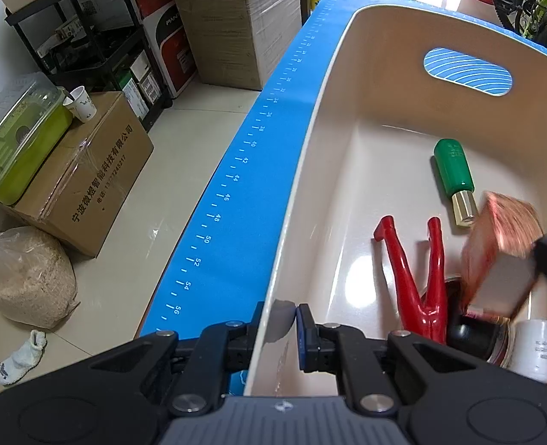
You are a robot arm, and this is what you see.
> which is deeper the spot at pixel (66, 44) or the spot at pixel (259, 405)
the spot at pixel (66, 44)
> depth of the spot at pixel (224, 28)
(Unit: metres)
0.803 m
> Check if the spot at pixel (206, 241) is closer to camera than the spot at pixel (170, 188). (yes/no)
yes
